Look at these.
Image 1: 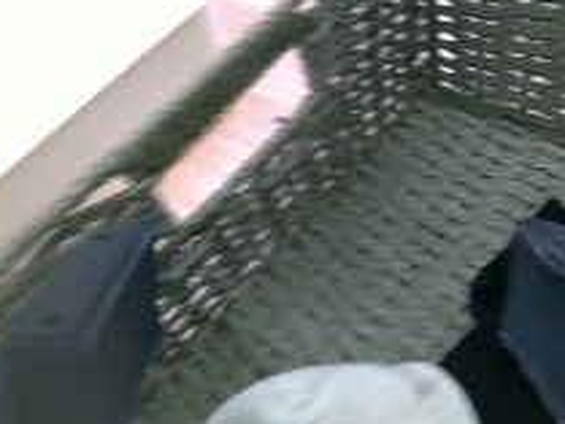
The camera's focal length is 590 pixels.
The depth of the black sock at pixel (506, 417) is 211 mm.
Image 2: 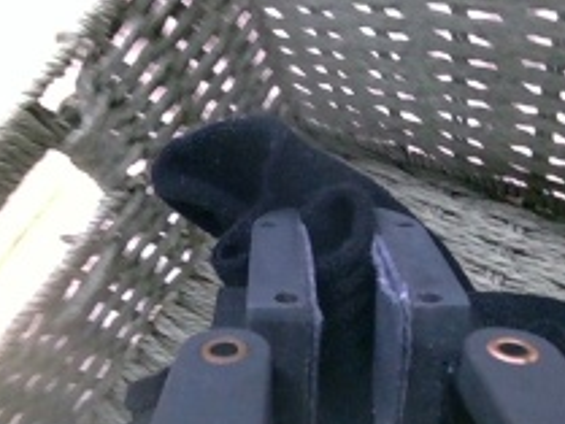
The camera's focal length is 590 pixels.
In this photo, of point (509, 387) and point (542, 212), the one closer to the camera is point (509, 387).
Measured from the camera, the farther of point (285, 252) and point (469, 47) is point (469, 47).
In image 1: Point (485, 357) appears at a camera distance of 223 mm.
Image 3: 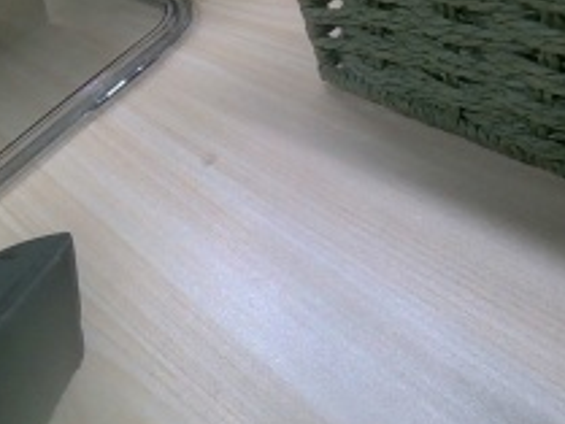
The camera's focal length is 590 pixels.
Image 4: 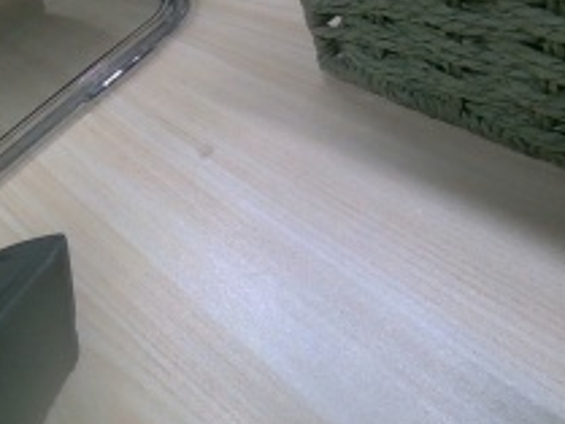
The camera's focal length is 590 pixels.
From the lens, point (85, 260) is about 197 mm away.
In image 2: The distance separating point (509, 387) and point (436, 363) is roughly 14 mm.
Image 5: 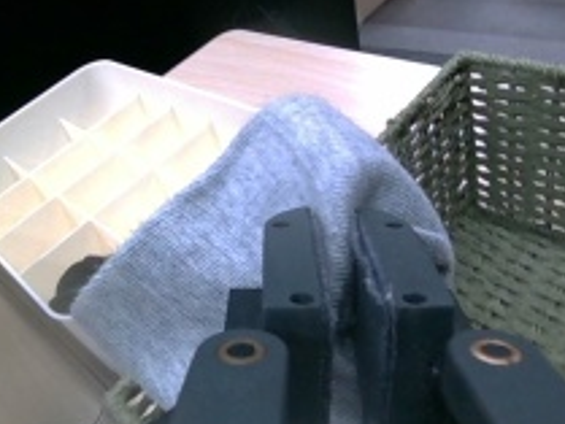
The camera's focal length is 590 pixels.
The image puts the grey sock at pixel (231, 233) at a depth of 122 mm.
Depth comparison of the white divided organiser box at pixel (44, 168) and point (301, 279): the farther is the white divided organiser box at pixel (44, 168).
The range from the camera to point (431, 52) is 1755 mm.
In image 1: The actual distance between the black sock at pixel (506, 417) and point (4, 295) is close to 175 mm.
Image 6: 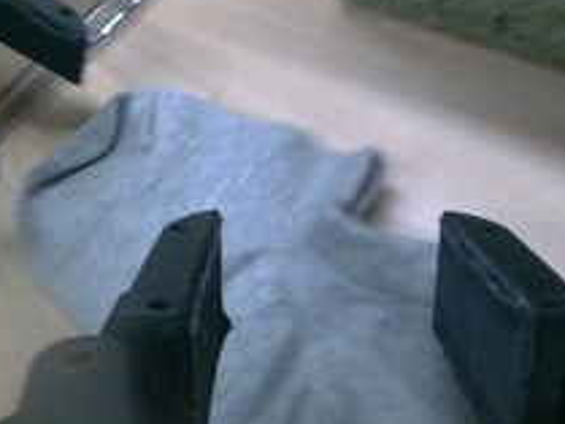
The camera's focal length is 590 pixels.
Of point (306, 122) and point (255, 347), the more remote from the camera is point (306, 122).
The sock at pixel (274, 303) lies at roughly 144 mm from the camera.
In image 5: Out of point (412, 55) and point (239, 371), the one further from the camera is point (412, 55).
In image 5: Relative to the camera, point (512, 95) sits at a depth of 321 mm.
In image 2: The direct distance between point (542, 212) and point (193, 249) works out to 133 mm.
